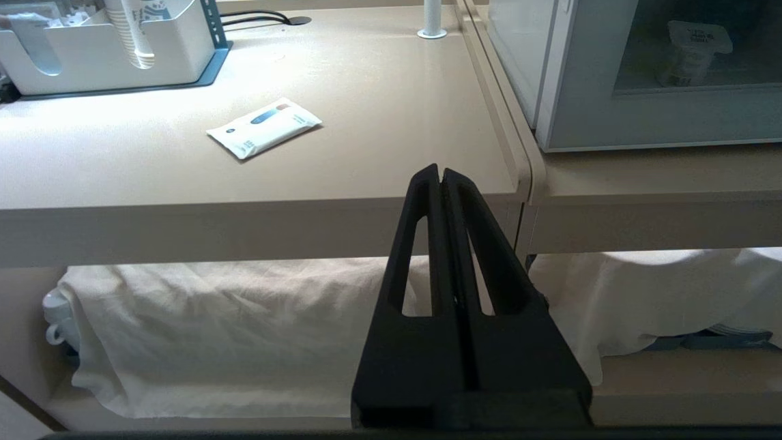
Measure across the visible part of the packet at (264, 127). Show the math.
Physical span ≈ 12.0 cm
Endpoints: (223, 145), (306, 110)
Span in the image = √((306 - 223)² + (145 - 110)²) = 90 px
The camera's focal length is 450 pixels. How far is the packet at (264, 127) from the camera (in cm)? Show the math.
Depth = focal length × physical span / span in the image = 450 × 12.0 / 90 = 60.0 cm
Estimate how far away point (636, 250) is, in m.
0.547
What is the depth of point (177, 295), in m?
0.806
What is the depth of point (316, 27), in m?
0.917
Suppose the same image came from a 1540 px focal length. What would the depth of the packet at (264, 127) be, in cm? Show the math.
Depth = focal length × physical span / span in the image = 1540 × 12.0 / 90 = 205.3 cm
